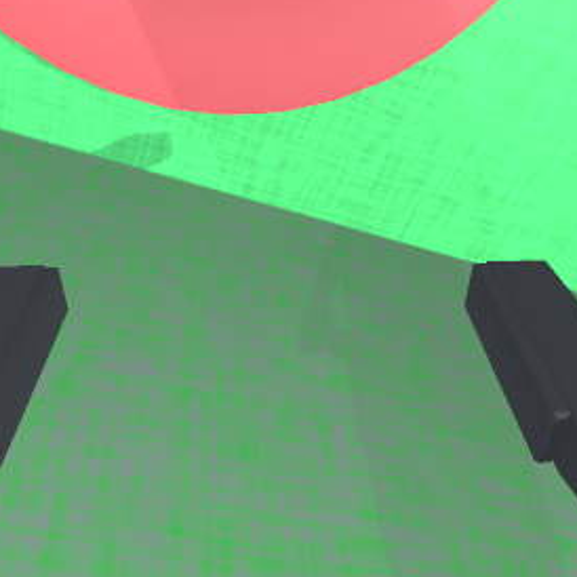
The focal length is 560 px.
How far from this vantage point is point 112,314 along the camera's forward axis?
1.357 ft

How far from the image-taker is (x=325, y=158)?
21.7cm

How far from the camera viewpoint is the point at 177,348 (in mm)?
415

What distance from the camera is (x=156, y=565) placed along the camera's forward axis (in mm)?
312

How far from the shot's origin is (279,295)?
1.649 ft

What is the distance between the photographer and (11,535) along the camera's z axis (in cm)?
29.3

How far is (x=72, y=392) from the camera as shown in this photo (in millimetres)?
358

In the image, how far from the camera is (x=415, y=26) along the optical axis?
0.560 ft
